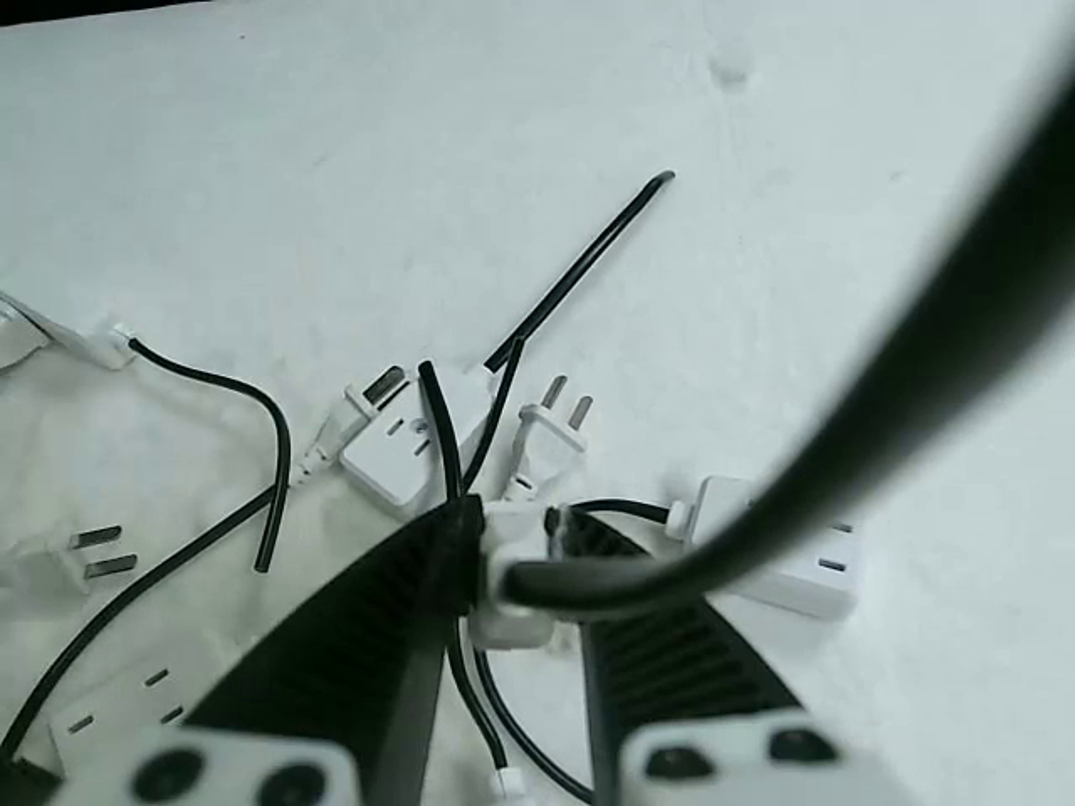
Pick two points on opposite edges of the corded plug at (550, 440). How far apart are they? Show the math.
True size ≈ 2.3 cm
Endpoints: (517, 434), (586, 448)
Apparent size = √((586 - 517)² + (448 - 434)²) = 70 px
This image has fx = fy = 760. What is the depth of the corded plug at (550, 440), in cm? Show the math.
Depth = focal length · true size / apparent size = 760 · 2.3 / 70 = 25.0 cm
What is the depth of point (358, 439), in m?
0.236
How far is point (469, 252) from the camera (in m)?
0.297
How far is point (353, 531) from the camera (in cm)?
24.6
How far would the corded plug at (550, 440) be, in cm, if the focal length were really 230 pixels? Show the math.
Depth = focal length · true size / apparent size = 230 · 2.3 / 70 = 7.6 cm
